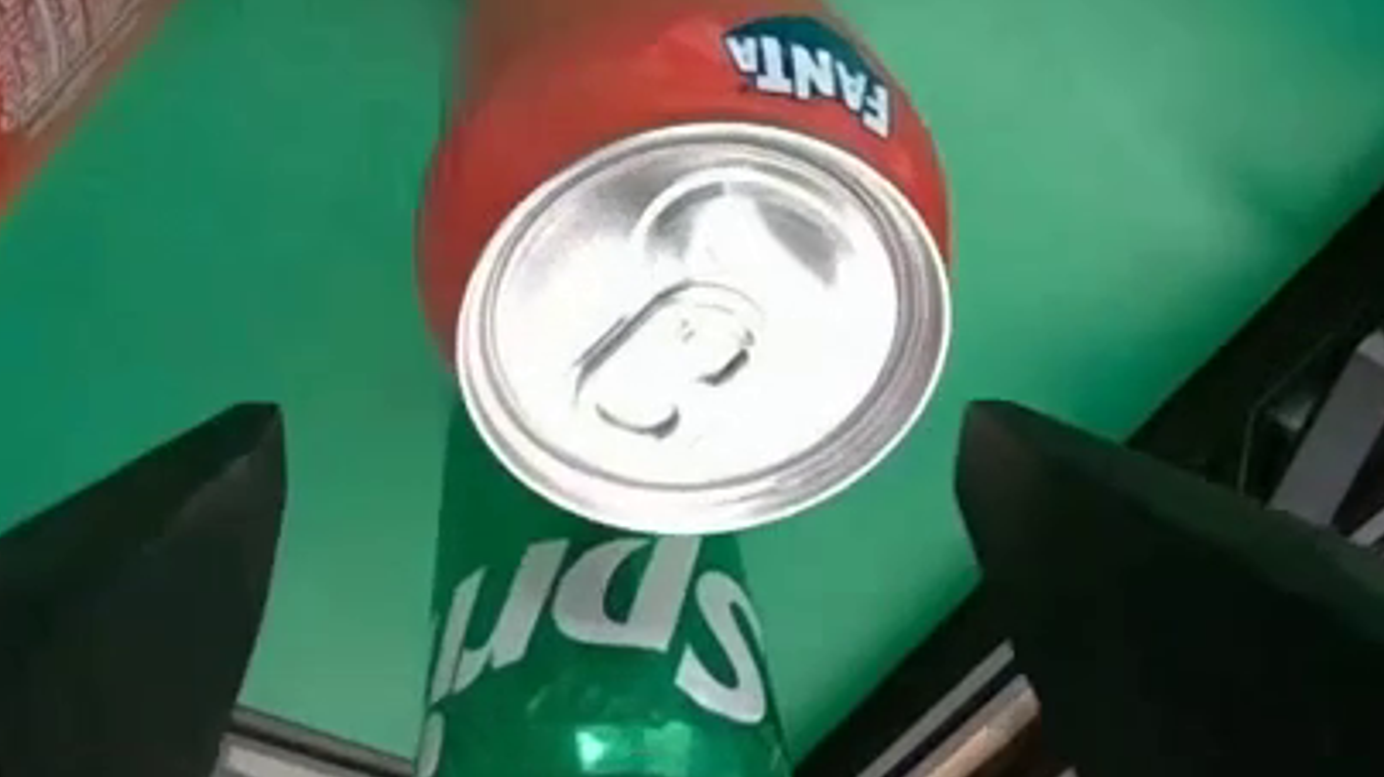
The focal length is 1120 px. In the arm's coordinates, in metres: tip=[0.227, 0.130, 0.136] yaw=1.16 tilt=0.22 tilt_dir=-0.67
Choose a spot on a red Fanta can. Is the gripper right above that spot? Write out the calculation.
Red Fanta can: at (676, 207)
Spot straight below the gripper: (646, 363)
Error right in the image ≈ 0.001 m
Error up in the image ≈ 0.019 m
Image right, in the arm's axes = (cos(yaw), sin(yaw)) = (cos(1.16), sin(1.16)) = (0.399, 0.917)
Image up, in the arm's axes = (-sin(yaw), cos(yaw)) = (-0.917, 0.399)
Move = error right × image right + error up × image up = 0.001 × (0.399, 0.917) + 0.019 × (-0.917, 0.399) = (-0.017, 0.008) m
Goal = tip + move = (0.227, 0.130) + (-0.017, 0.008) = (0.210, 0.138) m
Length of the move = √((-0.017)² + 0.008²) = 0.019 m
Lined up (within 0.02 m)? 0.019 < 0.02, so yes
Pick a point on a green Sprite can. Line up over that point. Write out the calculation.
Green Sprite can: at (601, 655)
Spot straight below the gripper: (646, 363)
Error right in the image ≈ -0.003 m
Error up in the image ≈ -0.078 m
Image right, in the arm's axes = (cos(yaw), sin(yaw)) = (cos(1.16), sin(1.16)) = (0.399, 0.917)
Image up, in the arm's axes = (-sin(yaw), cos(yaw)) = (-0.917, 0.399)
Move = error right × image right + error up × image up = -0.003 × (0.399, 0.917) + (-0.078) × (-0.917, 0.399) = (0.070, -0.034) m
Goal = tip + move = (0.227, 0.130) + (0.070, -0.034) = (0.297, 0.096) m
Length of the move = √(0.070² + (-0.034)²) = 0.078 m
Lined up already (within 0.02 m)? 0.078 ≥ 0.02, so no
